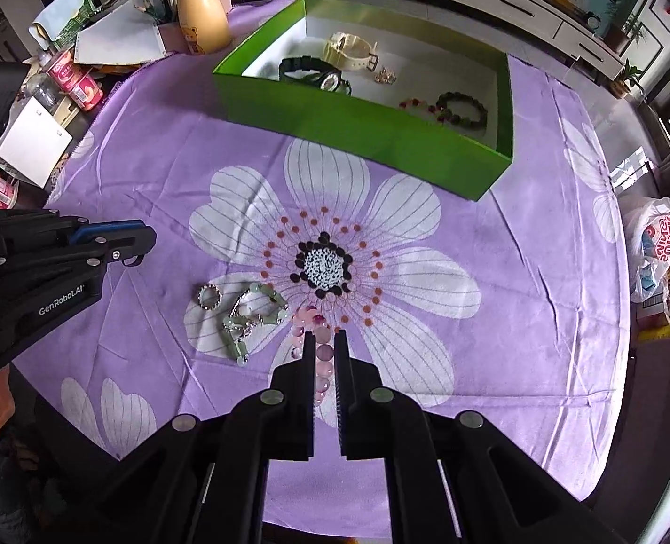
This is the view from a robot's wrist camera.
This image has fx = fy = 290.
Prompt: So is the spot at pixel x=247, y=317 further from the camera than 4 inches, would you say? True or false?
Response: True

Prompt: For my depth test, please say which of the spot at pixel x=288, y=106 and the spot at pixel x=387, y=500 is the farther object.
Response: The spot at pixel x=288, y=106

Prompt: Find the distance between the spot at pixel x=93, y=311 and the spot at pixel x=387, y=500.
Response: About 12.8 inches

